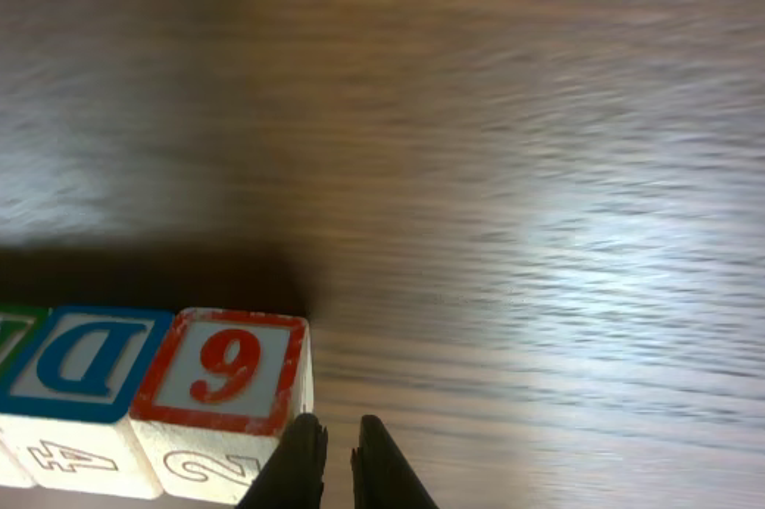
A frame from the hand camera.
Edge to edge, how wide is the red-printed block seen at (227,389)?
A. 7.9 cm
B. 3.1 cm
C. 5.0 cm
B
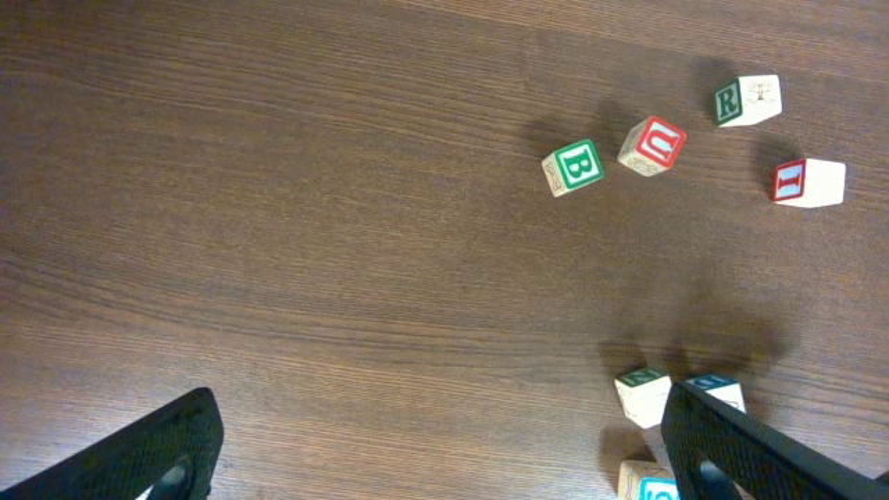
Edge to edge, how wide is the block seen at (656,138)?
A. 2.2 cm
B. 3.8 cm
B
